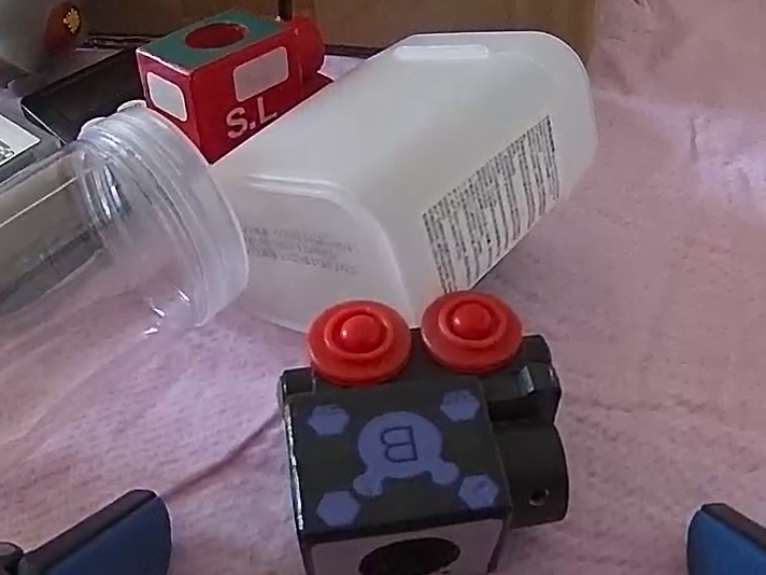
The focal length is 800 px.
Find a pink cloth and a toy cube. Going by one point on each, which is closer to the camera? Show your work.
Pink cloth: pixel (754, 304), depth ≈ 19.9 cm
Toy cube: pixel (419, 439), depth ≈ 13.6 cm
Compare the depths: 13.6 < 19.9
Closer: toy cube
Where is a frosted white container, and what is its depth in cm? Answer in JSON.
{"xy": [413, 172], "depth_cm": 15.9}
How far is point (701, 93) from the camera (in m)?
0.28
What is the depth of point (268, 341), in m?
0.19
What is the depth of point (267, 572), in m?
0.14
